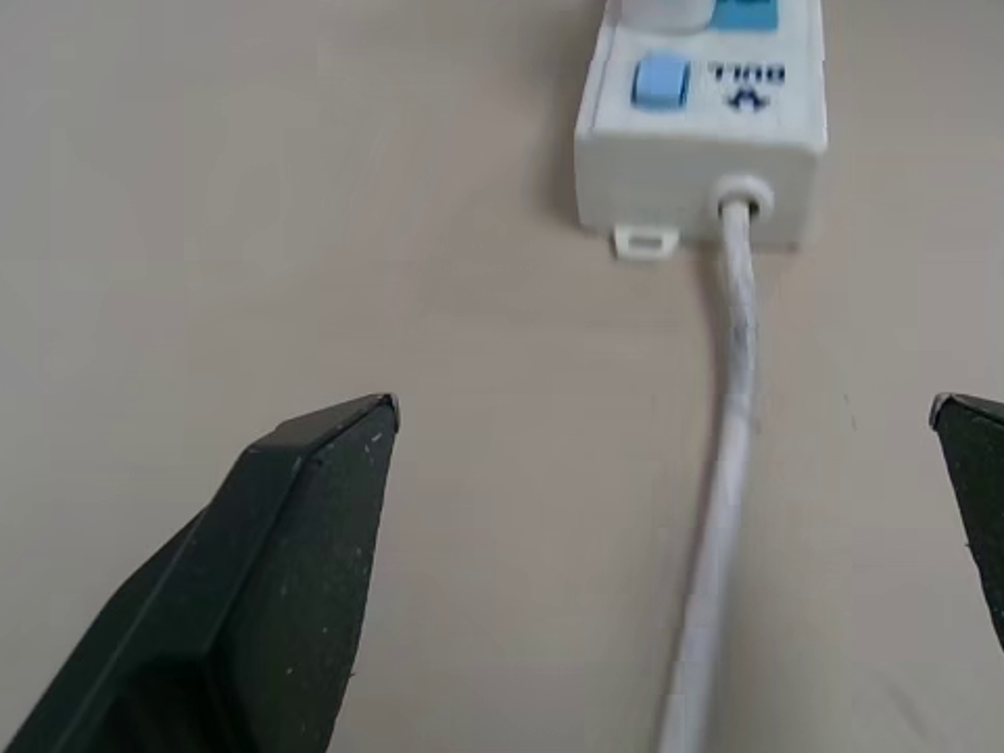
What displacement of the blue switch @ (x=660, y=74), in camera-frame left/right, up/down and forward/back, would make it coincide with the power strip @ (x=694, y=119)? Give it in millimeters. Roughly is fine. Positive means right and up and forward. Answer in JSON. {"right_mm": 7, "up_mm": -12, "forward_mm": -5}
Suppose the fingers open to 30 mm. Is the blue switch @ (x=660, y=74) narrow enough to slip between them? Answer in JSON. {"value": true}
